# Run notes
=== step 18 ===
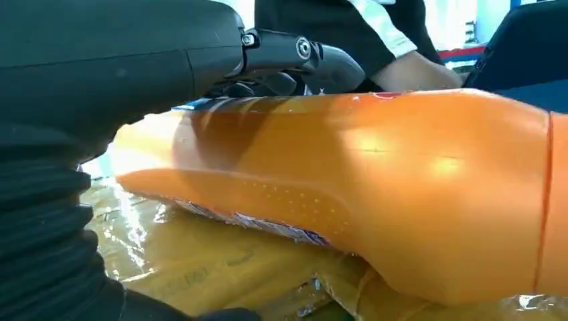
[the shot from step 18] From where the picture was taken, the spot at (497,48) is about 29.1 cm away.
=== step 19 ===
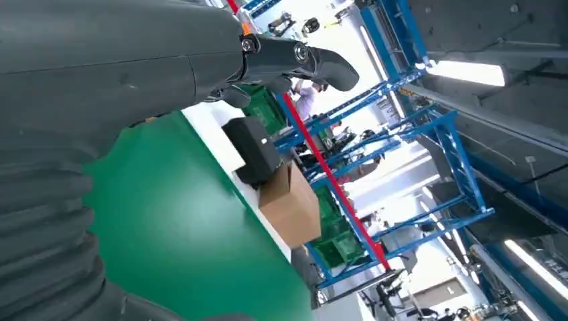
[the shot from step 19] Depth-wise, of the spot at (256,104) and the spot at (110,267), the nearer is the spot at (110,267).
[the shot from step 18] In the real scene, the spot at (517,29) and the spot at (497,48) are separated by 2.1 cm, point to point.
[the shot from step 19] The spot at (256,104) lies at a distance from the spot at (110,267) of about 214.6 cm.
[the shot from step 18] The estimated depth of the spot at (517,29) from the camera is 27.6 cm.
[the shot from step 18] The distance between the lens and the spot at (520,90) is 33.0 cm.
